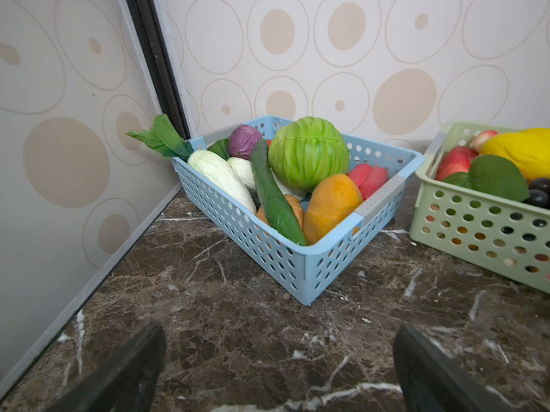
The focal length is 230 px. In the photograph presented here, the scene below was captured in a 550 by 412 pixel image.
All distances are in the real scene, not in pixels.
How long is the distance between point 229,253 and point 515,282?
1.000ft

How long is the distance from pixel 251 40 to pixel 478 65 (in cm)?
37.7

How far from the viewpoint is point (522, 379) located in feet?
0.547

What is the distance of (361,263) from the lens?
10.24 inches

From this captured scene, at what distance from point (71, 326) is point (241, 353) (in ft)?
0.574

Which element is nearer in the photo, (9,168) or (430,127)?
(9,168)

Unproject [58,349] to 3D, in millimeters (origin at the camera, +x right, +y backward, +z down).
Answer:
(-197, -213, 123)

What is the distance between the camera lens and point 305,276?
190 millimetres

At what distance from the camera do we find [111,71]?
1.148ft

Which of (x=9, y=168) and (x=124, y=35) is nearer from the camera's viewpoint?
(x=9, y=168)

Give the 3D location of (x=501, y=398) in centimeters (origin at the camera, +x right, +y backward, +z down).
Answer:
(16.0, -16.0, 12.7)

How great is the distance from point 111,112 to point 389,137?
478 millimetres

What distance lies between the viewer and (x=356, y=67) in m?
0.396

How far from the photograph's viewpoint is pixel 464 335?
0.633ft

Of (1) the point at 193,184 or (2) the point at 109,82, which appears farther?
(2) the point at 109,82

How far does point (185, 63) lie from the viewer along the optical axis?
1.423ft

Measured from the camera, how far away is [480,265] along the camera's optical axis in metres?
0.240
